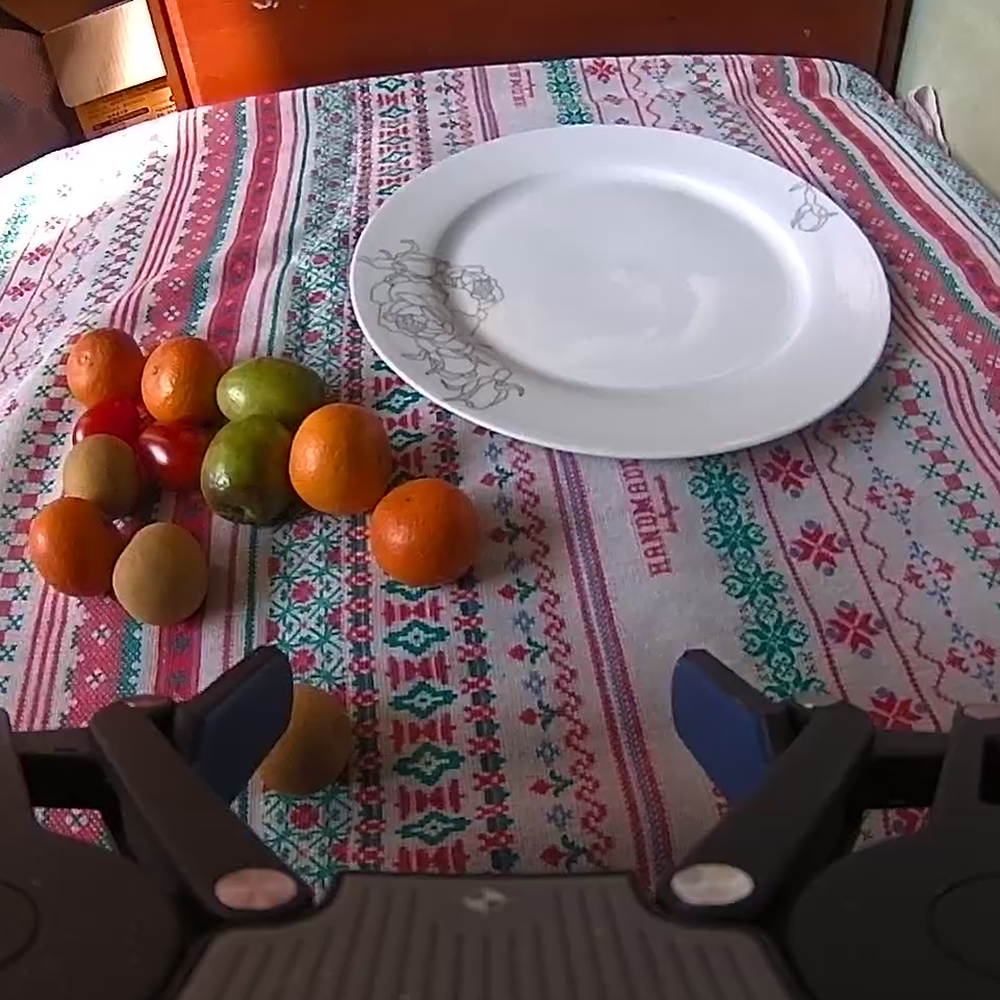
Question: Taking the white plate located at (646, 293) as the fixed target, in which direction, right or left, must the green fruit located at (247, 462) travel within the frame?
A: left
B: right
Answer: B

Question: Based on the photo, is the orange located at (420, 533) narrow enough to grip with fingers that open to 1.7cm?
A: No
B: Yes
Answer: A

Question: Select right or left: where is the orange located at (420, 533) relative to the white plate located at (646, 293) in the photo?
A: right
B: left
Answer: B

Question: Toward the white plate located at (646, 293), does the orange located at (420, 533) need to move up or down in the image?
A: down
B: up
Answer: B

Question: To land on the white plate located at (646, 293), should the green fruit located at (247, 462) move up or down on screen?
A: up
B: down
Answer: A

